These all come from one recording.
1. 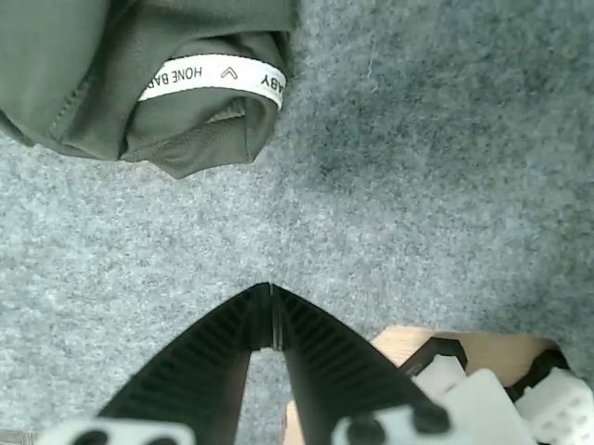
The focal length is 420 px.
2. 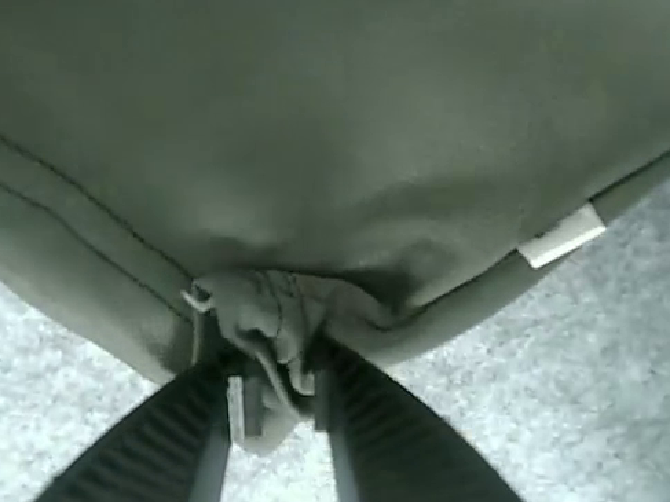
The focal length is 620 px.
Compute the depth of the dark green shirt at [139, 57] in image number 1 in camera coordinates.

Looks like 13.4 cm.

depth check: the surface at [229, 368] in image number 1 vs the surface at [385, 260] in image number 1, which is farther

the surface at [385, 260] in image number 1

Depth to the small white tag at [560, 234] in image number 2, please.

Roughly 13.6 cm.

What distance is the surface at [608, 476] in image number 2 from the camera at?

Somewhere near 18.7 cm.

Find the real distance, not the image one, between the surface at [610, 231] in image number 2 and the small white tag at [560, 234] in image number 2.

I get 2.1 cm.

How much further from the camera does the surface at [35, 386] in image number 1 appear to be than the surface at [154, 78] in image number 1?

Something like 6.8 cm.

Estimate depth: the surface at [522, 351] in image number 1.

It's about 19.9 cm away.

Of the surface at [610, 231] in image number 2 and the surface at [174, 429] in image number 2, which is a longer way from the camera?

The surface at [610, 231] in image number 2 sits farther back.

